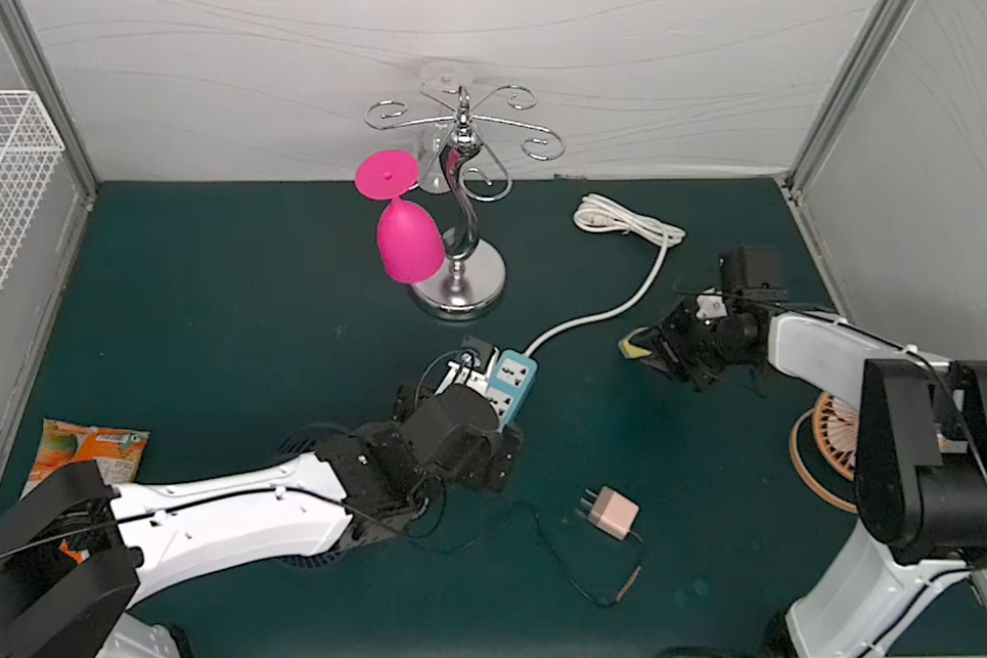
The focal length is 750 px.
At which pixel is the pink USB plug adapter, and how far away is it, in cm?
(610, 508), 86.6 cm
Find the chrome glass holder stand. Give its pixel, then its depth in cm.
(469, 279), 112.0 cm
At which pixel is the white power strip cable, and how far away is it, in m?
(593, 213), 1.159 m
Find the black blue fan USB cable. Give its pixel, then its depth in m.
(534, 509), 0.885 m
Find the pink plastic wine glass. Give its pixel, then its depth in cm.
(410, 244), 93.3 cm
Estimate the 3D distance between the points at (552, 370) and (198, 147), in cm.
65.8
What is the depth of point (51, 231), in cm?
119.4
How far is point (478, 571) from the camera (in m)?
0.852
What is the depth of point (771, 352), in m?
0.714
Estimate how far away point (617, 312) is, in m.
1.062
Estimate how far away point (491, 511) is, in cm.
88.6
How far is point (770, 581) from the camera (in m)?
0.837
